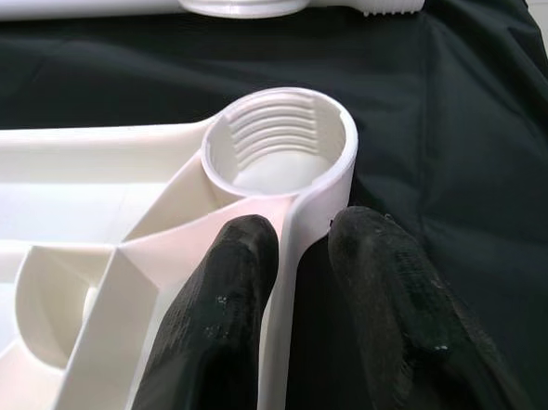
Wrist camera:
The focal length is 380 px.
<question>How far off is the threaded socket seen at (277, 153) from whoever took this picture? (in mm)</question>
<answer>181 millimeters.</answer>
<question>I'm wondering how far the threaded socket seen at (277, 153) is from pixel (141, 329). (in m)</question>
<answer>0.097 meters.</answer>
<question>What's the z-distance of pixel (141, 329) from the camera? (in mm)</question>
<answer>135 millimeters.</answer>
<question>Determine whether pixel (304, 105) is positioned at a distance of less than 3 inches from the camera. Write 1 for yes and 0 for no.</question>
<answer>0</answer>
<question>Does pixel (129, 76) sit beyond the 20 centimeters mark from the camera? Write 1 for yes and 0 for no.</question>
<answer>1</answer>
